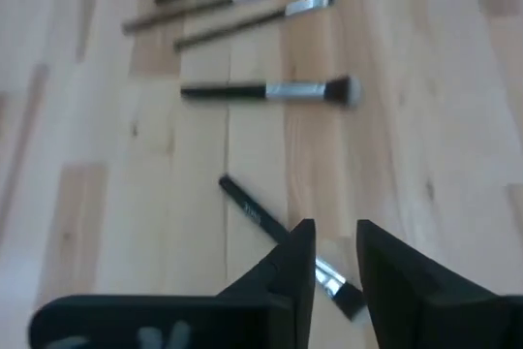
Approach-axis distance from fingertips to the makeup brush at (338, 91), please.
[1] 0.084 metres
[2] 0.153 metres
2

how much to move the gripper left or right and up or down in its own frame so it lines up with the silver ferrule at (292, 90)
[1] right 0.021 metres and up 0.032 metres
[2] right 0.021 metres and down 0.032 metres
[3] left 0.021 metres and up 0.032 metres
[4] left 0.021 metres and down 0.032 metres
3

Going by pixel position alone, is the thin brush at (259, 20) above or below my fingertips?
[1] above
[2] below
1

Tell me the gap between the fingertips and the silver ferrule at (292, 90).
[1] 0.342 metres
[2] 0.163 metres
2

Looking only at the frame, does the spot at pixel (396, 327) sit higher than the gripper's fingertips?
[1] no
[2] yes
1

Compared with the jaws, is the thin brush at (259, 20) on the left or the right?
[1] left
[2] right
1

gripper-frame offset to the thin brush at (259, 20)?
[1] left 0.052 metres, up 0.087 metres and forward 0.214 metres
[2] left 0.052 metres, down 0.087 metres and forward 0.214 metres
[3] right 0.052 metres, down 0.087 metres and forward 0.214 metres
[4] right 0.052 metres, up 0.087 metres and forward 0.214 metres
1

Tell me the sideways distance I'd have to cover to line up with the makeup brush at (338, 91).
Right 0.015 metres.

